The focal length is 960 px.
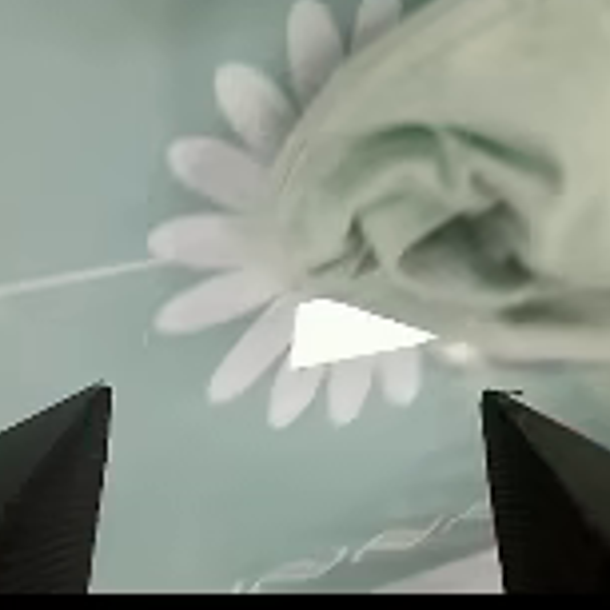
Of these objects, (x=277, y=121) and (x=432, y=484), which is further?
(x=432, y=484)

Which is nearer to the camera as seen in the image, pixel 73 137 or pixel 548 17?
pixel 73 137

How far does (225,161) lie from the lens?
22.6 cm

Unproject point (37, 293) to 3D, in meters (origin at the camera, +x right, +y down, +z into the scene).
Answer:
(-0.061, -0.003, 0.221)

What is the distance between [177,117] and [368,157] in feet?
0.170

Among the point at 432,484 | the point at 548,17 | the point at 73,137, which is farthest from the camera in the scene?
the point at 432,484

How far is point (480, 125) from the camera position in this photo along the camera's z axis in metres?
0.252

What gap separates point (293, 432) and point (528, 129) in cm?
10.6

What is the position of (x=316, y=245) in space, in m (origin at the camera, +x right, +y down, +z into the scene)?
(0.003, -0.015, 0.247)

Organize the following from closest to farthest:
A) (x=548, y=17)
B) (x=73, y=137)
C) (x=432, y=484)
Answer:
(x=73, y=137), (x=548, y=17), (x=432, y=484)

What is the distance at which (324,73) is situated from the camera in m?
0.227

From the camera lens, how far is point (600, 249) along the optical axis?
11.49 inches

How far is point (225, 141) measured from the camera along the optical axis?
0.224m

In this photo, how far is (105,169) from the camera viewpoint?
21.5 cm

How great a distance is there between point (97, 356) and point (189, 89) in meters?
0.069

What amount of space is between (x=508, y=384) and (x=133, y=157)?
146 mm

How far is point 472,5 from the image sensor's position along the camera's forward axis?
234mm

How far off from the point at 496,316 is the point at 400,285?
0.127 ft

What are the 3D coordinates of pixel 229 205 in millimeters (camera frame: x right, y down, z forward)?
(-18, -24, 232)

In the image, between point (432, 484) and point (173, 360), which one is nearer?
point (173, 360)

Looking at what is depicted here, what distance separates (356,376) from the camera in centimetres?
27.3

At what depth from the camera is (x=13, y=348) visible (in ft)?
0.736

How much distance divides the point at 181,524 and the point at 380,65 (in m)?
0.136
